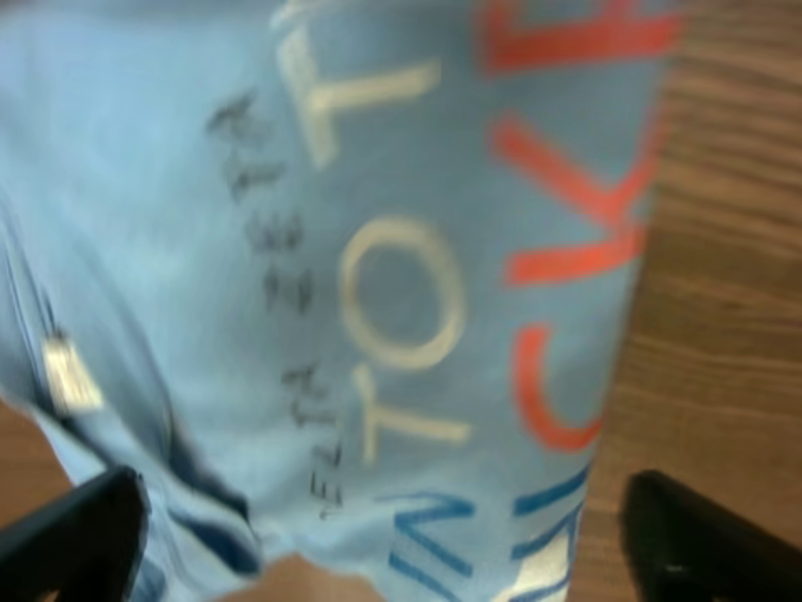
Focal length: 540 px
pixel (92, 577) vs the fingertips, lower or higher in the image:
lower
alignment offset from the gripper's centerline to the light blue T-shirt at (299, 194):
left: 3 centimeters, then up: 3 centimeters
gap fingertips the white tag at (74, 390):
18 centimeters
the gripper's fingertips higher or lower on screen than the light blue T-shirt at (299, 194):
lower
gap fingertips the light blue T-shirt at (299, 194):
11 centimeters
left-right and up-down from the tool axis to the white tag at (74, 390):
left: 13 centimeters, then down: 6 centimeters
